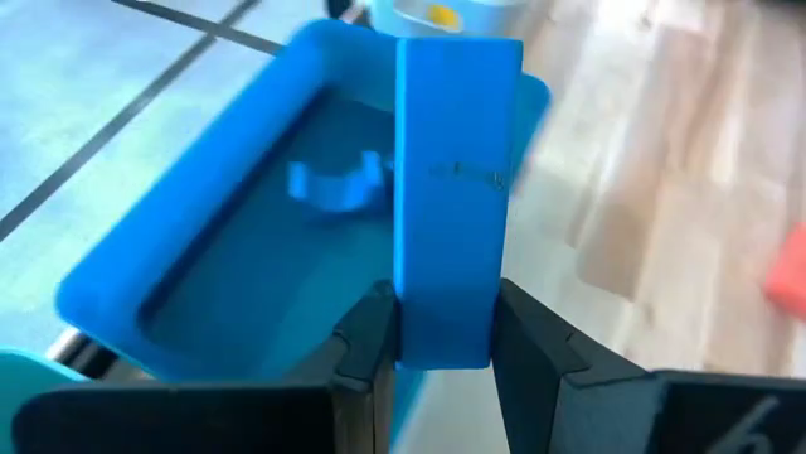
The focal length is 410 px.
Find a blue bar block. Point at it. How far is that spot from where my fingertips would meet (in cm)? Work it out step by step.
Where the fingertips would meet: at (443, 302), depth ≈ 11.0 cm
Blue bar block: at (456, 189), depth ≈ 8.5 cm
Forward = object depth - fingertip depth = 8.5 - 11.0 = -2.5 cm
Right of the fingertips ≈ 0.0 cm
Down from the fingertips ≈ -2.8 cm
Distance = sqrt(forward^2 + right^2 + down^2) = sqrt((-2.5)^2 + 0.0^2 + (-2.8)^2) = 3.8 cm
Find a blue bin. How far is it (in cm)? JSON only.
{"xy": [189, 264], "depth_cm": 27.0}
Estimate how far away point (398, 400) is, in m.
0.225
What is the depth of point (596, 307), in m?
0.249
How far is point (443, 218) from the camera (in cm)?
8.7
